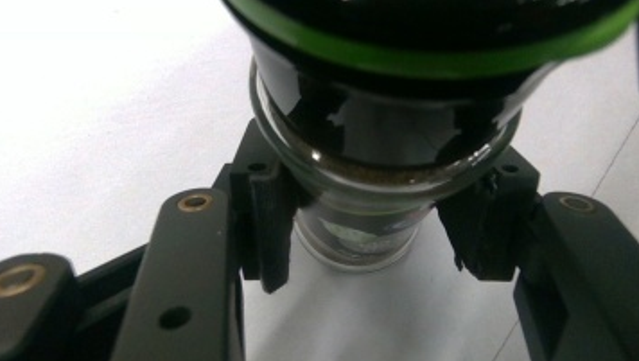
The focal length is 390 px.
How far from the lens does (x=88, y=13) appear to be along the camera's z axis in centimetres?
16.9

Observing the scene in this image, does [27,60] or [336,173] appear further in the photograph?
[27,60]

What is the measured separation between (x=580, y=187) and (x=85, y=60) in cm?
19.5

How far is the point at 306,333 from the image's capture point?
0.391 ft

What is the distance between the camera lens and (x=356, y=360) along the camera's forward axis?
116 mm

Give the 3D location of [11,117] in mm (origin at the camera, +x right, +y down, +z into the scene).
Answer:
(-115, -24, 151)

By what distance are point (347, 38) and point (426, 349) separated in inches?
4.43

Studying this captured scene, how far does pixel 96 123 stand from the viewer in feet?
0.489

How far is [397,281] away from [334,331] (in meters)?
0.025

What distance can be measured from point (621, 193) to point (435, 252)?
0.235 feet

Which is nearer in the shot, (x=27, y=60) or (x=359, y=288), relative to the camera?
(x=359, y=288)

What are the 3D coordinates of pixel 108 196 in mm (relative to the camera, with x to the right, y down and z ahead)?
(-73, 6, 138)

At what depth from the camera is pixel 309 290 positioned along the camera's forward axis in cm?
12.4

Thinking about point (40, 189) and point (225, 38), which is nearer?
point (40, 189)

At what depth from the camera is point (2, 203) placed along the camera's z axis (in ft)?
0.455

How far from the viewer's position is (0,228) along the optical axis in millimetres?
135

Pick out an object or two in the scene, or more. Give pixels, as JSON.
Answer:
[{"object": "glass spice jar", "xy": [363, 207]}]

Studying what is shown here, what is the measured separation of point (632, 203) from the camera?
0.130 meters
